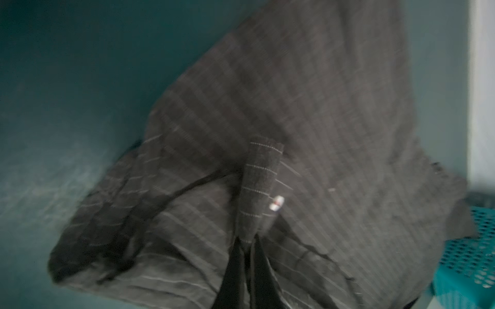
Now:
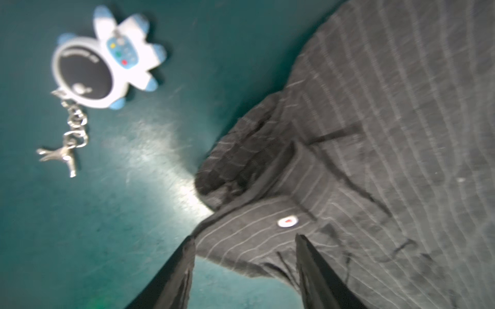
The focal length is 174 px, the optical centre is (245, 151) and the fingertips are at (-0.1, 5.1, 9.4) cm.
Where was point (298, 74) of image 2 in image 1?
[153, 129]
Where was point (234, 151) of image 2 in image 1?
[105, 210]
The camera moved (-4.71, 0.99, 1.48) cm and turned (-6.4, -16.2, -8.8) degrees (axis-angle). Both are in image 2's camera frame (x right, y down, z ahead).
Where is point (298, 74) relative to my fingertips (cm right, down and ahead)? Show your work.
Match in image 1: (153, 129)
Lens distortion: small
With the camera's turn undone = (153, 129) rotated by (6.4, 16.2, 8.8) degrees = (213, 103)
Parallax in x = 213 - 298 = -85 px
Pixels from centre = 213 - 245 = -32 px
Depth = (focal length * move right - pixels from centre * move ahead) / parallax = (174 * (-4.71) - (-32) * 1.48) / (-85) = (-819.54 - (-47.36)) / (-85) = -772.18 / (-85) = 9.1 cm
Right of the camera ≈ 2.8 cm
Down from the camera ≈ -3.8 cm
From the fingertips = (right, down, depth) - fingertips = (2.8, -3.8, 9.1) - (-0.1, 5.1, 9.4) = (2.9, -8.9, -0.3) cm
Between the fingers? no
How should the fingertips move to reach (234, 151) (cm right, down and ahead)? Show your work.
Match in image 1: (105, 210)
Lens distortion: small
With the camera's turn undone = (105, 210) rotated by (6.4, 16.2, 8.8) degrees = (170, 167)
Parallax in x = 170 - 234 = -64 px
Pixels from centre = 170 - 245 = -75 px
Depth = (focal length * move right - pixels from centre * move ahead) / parallax = (174 * (-4.71) - (-75) * 1.48) / (-64) = (-819.54 - (-111)) / (-64) = -708.54 / (-64) = 11.1 cm
Right of the camera = (x - centre x) * depth / focal length = (234 - 245) * 11.1 / 174 = -0.7 cm
Down from the camera = (y - centre y) * depth / focal length = (151 - 151) * 11.1 / 174 = 0.0 cm
From the fingertips = (right, down, depth) - fingertips = (-0.7, 0.0, 11.1) - (-0.1, 5.1, 9.4) = (-0.6, -5.1, 1.7) cm
Between the fingers? no
